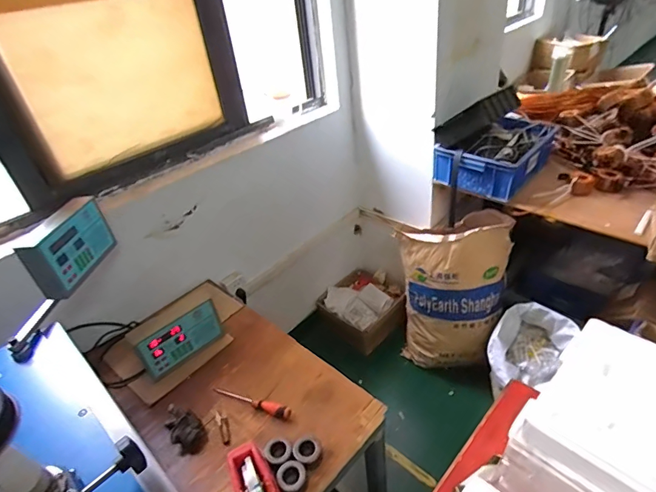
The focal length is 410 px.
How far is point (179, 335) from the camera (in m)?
1.109
